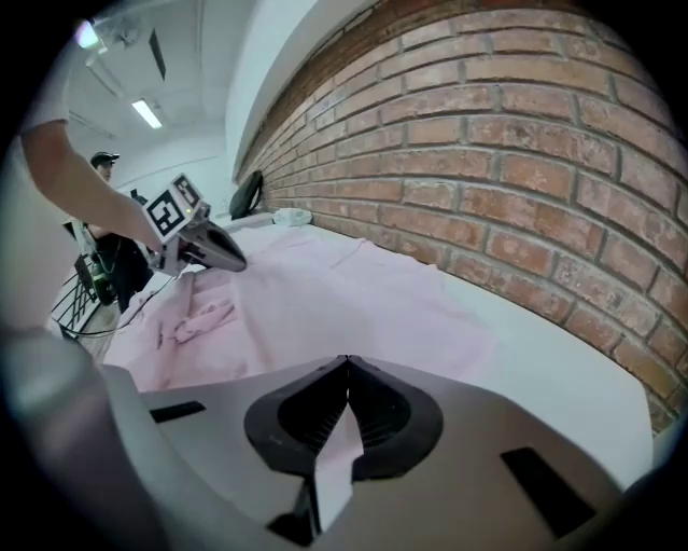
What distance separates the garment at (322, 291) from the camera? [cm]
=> 22.9 cm.
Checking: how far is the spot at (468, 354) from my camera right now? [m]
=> 0.122 m.
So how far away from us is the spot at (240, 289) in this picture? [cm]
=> 23.2 cm.
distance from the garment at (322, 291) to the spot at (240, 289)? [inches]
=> 5.2 in.
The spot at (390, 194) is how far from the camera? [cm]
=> 34.5 cm.
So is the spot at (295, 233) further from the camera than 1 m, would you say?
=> No.
